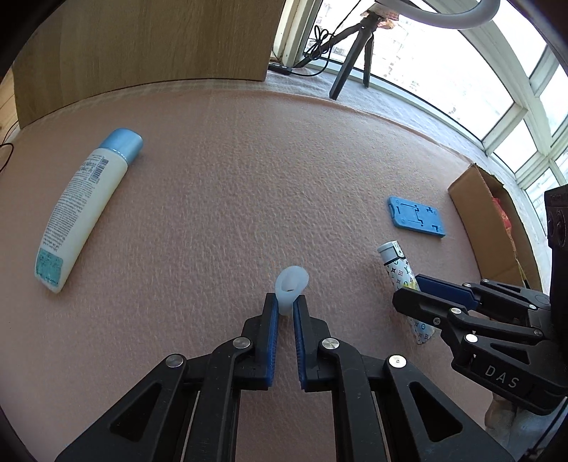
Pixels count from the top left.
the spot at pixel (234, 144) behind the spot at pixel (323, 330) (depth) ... 95 millimetres
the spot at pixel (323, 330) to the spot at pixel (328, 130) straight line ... 229 millimetres
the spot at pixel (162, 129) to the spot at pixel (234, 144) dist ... 84 millimetres
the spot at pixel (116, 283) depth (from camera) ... 110 millimetres
